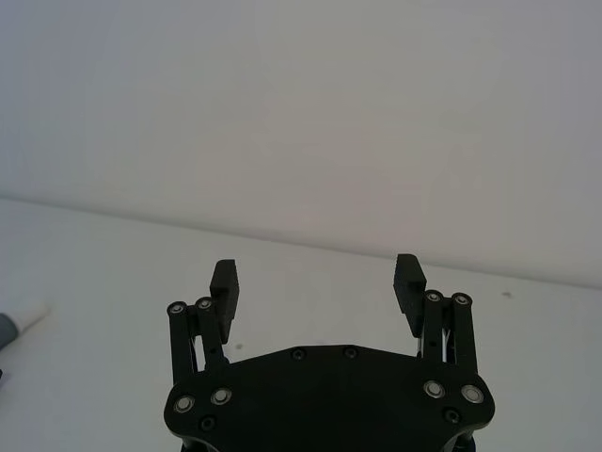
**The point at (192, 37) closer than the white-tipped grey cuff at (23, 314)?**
no

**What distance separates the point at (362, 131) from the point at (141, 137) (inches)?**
approx 11.9 inches

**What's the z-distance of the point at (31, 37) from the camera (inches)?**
The point at (31, 37) sits about 18.5 inches away.

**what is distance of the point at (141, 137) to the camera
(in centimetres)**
51.0 centimetres from the camera.

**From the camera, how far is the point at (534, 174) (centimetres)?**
I'd say 42.2 centimetres.

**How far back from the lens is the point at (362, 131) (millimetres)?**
It's roughly 438 millimetres from the lens.

